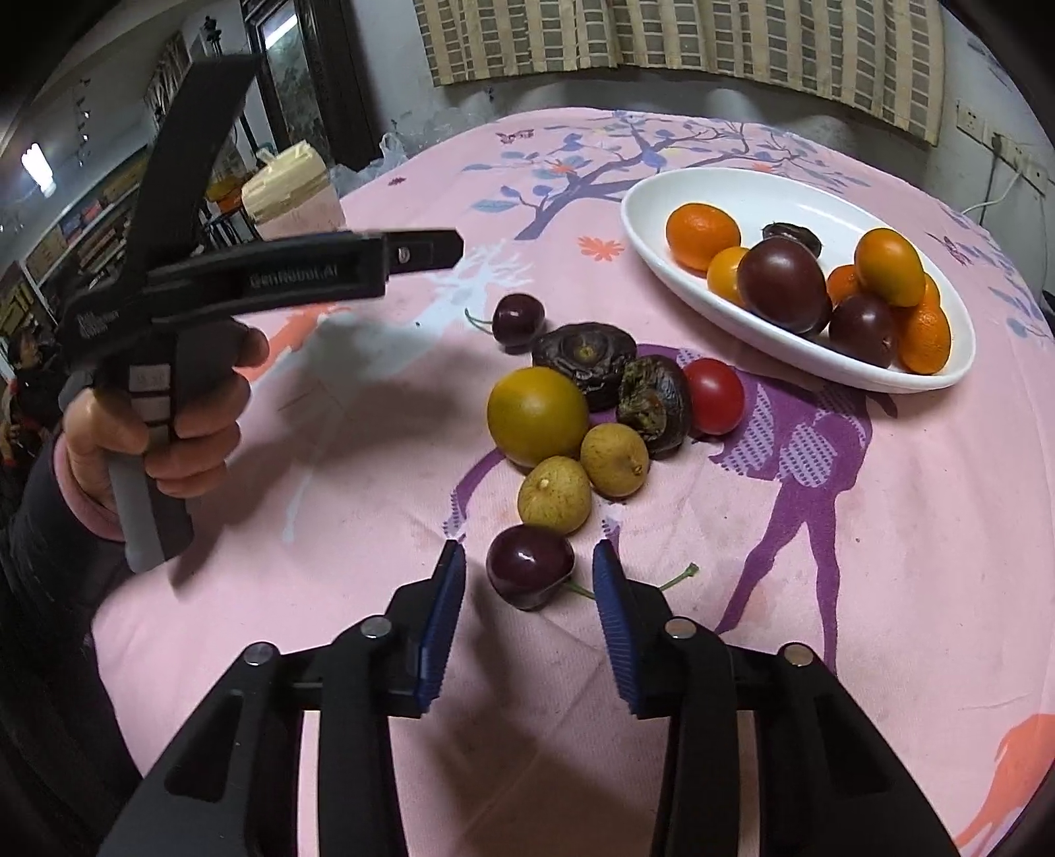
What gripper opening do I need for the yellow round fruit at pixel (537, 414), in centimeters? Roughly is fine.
4 cm
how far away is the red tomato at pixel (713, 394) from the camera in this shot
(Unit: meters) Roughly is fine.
0.14 m
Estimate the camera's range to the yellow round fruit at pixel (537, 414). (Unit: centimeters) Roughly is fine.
14 cm
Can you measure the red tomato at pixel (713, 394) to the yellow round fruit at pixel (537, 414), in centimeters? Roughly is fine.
7 cm
